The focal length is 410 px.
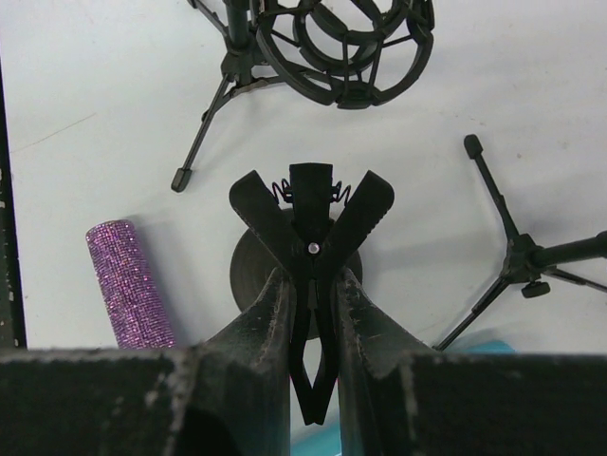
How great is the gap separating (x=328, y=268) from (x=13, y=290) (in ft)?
1.040

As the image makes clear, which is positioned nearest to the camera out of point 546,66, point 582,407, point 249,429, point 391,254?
point 582,407

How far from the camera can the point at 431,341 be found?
0.346 metres

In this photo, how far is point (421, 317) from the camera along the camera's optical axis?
1.145ft

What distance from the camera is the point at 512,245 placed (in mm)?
340

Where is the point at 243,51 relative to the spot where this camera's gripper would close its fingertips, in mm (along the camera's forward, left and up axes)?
(158, 50, 150)

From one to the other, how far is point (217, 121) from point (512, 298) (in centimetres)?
31.0

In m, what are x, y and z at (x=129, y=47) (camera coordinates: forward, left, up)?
(0.380, 0.160, 0.166)

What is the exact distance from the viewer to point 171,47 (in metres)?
0.383

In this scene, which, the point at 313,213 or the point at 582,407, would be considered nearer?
the point at 582,407

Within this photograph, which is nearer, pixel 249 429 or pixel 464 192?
pixel 249 429

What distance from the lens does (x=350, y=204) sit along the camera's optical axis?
0.128 metres

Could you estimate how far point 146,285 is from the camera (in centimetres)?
31.4

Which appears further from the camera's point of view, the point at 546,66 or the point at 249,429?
the point at 546,66

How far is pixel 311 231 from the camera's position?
12.8cm

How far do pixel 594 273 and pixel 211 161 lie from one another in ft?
1.201

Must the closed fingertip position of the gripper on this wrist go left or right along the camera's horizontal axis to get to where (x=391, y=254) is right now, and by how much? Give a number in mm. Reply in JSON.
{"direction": "right", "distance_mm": 73}

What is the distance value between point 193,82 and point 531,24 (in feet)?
1.158

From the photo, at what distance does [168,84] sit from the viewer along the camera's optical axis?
376 mm

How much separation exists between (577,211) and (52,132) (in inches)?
19.10

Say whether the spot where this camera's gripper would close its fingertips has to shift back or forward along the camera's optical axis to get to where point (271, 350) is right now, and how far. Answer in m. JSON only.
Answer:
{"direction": "back", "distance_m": 0.073}

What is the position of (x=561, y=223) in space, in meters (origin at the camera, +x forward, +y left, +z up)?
(0.376, -0.245, 0.004)

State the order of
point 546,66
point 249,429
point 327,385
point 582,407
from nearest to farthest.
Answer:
point 582,407
point 249,429
point 327,385
point 546,66

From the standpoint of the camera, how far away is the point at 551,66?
1.345 ft

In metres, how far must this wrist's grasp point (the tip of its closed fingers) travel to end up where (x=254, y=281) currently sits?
0.190

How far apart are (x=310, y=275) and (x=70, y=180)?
0.308 m

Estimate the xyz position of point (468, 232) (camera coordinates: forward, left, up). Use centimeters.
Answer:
(36.8, -15.1, -0.4)
